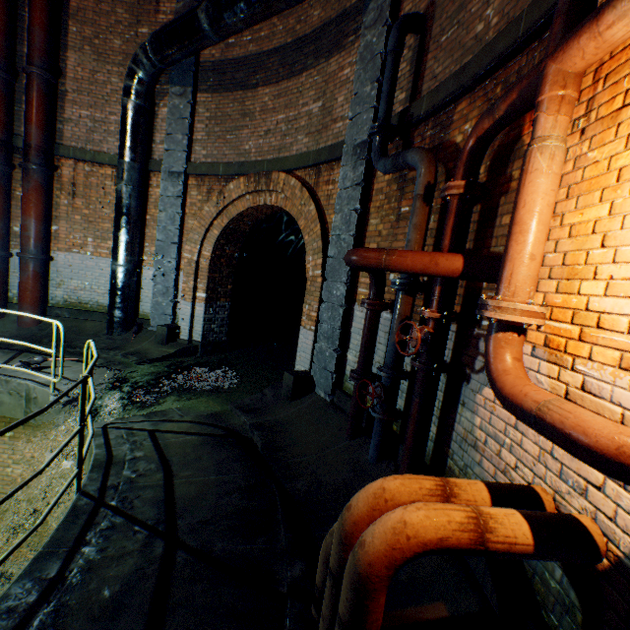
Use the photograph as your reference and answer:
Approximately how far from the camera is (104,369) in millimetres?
6547

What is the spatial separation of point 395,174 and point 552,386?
3.55 meters

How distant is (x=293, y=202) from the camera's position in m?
6.71

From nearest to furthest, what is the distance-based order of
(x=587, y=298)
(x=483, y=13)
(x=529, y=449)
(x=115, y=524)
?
(x=587, y=298)
(x=529, y=449)
(x=115, y=524)
(x=483, y=13)

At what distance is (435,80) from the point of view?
13.0 ft

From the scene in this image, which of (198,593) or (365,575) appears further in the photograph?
(198,593)

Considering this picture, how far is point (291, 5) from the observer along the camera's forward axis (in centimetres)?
519

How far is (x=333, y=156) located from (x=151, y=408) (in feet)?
18.6

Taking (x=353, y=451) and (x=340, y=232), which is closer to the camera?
(x=353, y=451)

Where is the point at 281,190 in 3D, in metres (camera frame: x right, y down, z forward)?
(-0.73, -2.68, 6.79)

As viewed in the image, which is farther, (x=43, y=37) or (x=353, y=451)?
(x=43, y=37)

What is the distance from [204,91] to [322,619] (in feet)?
32.8

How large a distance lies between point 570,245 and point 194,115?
29.2 ft

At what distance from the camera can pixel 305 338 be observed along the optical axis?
6156mm

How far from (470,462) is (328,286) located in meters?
3.49

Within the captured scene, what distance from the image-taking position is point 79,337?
8.02 meters

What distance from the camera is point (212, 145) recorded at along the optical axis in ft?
26.1

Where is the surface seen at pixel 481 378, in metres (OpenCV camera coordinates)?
(1.45, 0.55, 2.73)

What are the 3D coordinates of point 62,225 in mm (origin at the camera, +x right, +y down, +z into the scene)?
(-6788, -2395, 8469)

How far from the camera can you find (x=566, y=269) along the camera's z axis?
2.05 metres

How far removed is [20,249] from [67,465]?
614 cm

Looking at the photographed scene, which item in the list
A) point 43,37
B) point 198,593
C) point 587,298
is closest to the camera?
point 587,298

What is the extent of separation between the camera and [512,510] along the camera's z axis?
1.64 m
